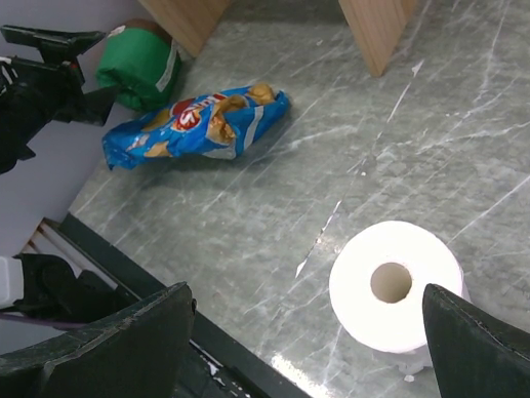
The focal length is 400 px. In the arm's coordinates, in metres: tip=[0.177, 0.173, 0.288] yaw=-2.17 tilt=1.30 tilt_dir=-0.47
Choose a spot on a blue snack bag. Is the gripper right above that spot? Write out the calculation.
Blue snack bag: pixel (215, 125)
Going straight down, the gripper lands at: (417, 354)
Error right in the image ≈ -0.214 m
Error up in the image ≈ 0.276 m
Image right, in the arm's axes = (cos(yaw), sin(yaw)) = (cos(-2.17), sin(-2.17)) = (-0.564, -0.826)
Image up, in the arm's axes = (-sin(yaw), cos(yaw)) = (0.826, -0.564)
Move = error right · image right + error up · image up = -0.214 · (-0.564, -0.826) + 0.276 · (0.826, -0.564) = (0.349, 0.021) m
Goal = tip + move = (0.177, 0.173) + (0.349, 0.021) = (0.526, 0.194) m
Length of the move = √(0.349² + 0.021²) = 0.350 m
Lined up (within 0.02 m)? 0.350 ≥ 0.02, so no
